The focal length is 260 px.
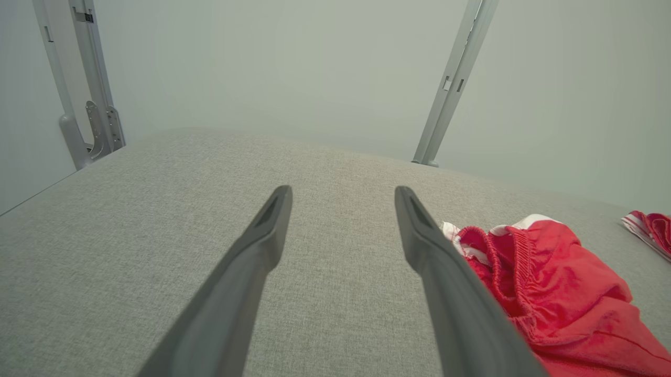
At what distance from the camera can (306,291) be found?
217mm

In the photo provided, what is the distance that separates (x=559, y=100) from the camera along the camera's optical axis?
0.72 m

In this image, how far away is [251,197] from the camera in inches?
12.01

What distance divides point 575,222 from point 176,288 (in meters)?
0.54

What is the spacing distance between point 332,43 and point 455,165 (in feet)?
1.77

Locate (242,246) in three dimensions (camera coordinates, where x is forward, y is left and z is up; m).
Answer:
(0.073, 0.027, -0.019)

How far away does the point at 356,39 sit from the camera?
67.2 cm

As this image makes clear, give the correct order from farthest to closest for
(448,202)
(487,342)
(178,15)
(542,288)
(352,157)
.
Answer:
1. (178,15)
2. (352,157)
3. (448,202)
4. (542,288)
5. (487,342)

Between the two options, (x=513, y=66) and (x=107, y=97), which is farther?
(x=107, y=97)

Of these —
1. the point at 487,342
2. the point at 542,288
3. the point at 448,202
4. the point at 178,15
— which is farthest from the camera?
the point at 178,15

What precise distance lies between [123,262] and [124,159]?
20.9 centimetres

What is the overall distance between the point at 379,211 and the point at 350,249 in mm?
79

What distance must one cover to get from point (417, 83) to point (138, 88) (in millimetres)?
842

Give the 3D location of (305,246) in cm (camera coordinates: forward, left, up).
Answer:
(25.5, 2.9, -6.7)

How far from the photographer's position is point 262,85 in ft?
2.44

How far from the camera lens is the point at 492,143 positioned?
31.36 inches

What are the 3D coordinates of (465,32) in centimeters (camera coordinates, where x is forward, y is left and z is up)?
(64.9, -33.7, 38.4)

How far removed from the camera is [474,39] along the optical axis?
2.156ft

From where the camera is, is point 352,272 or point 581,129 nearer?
point 352,272

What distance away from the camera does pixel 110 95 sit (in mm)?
782

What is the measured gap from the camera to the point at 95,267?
0.20m

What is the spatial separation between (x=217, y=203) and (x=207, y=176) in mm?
64

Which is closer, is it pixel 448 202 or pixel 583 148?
pixel 448 202
